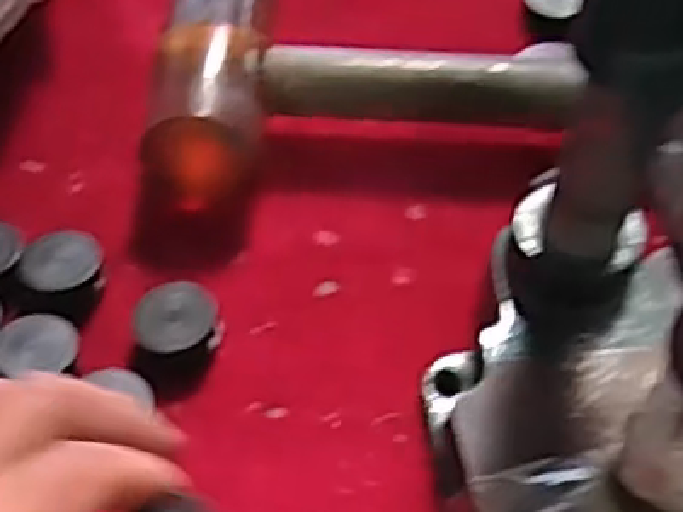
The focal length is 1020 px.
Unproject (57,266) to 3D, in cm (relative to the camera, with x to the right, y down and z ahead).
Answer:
(-11.5, 0.4, 40.1)

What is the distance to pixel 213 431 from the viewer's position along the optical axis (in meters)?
0.376

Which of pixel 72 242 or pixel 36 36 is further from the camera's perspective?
pixel 36 36

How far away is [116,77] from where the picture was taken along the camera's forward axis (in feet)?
1.615

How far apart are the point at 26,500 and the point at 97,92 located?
283 millimetres

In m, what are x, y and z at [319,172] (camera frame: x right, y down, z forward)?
(-0.011, -0.037, 0.460)

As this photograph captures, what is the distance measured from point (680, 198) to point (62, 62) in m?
0.340

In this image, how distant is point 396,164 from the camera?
0.468 m

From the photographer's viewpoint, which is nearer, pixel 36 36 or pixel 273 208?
pixel 273 208

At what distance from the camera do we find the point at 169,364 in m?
0.392

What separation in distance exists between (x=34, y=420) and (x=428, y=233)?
0.215m

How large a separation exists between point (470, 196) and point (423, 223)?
0.085ft

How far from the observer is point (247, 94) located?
0.427 m

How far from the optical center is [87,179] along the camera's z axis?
1.489 feet

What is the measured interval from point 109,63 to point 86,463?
10.94 inches

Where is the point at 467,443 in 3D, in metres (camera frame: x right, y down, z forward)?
(0.042, 0.064, 0.351)

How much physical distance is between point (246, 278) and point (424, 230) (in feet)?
0.258

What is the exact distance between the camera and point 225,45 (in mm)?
440

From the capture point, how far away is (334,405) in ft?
1.281

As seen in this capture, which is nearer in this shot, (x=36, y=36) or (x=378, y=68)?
(x=378, y=68)

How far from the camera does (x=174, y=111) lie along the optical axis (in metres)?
0.418
